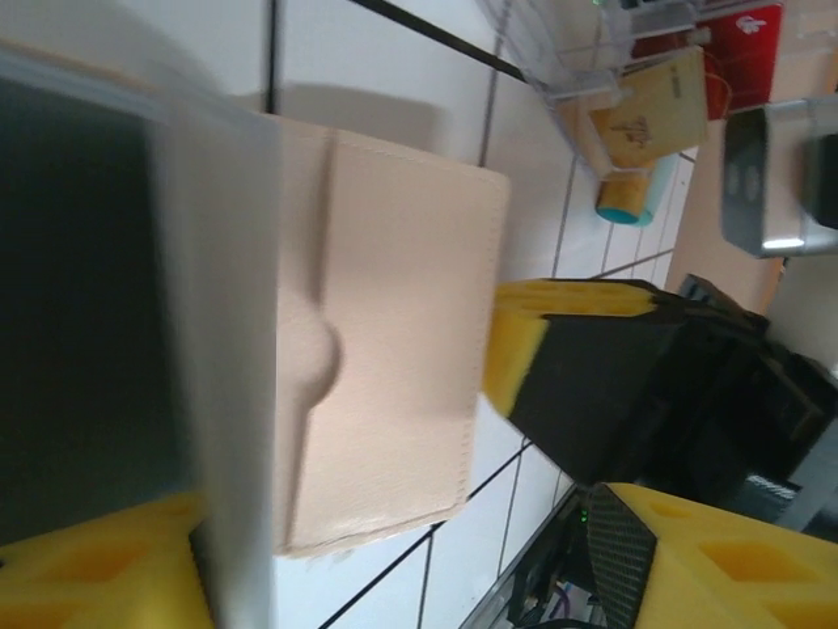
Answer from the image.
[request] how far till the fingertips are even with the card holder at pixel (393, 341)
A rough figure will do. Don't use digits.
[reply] two inches
